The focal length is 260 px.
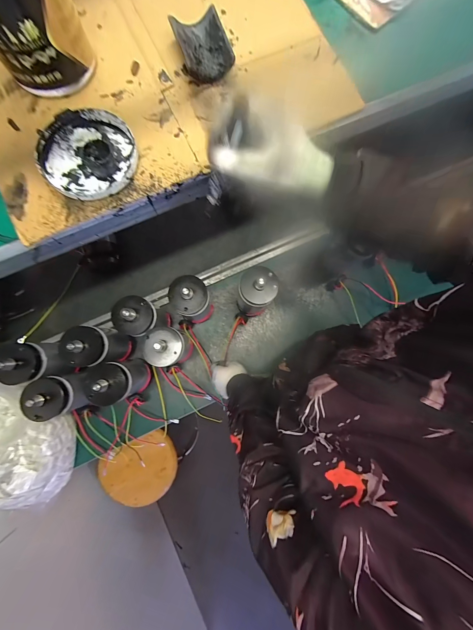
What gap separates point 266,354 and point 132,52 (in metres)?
0.660

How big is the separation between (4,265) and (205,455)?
1435 mm

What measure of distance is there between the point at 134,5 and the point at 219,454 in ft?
5.556

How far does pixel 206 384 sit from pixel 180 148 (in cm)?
55.6

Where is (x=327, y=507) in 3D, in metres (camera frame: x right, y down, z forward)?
(0.077, 0.165, 0.220)

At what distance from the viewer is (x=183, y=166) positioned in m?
0.342

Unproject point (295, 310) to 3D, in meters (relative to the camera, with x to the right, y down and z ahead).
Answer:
(0.174, -0.013, 0.756)

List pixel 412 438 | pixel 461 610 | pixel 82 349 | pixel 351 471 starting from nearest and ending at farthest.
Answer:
pixel 461 610, pixel 412 438, pixel 351 471, pixel 82 349

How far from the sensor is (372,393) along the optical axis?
27.1 cm

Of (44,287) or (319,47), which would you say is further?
(44,287)

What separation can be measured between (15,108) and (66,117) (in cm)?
8.4

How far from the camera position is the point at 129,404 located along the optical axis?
0.661 metres

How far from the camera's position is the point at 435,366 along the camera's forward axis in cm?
24.7

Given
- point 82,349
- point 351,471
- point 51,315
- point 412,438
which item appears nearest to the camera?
point 412,438

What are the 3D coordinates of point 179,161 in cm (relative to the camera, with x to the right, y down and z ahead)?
(-7.5, -20.4, 34.3)

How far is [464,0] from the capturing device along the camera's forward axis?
63.2 centimetres

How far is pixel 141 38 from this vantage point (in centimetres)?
38.1

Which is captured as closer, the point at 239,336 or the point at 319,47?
the point at 319,47

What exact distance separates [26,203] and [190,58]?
0.953 feet

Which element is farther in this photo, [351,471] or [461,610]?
[351,471]

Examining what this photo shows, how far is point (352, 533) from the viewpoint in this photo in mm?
188

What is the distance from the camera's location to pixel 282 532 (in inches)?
10.69

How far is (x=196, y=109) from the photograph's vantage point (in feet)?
1.180
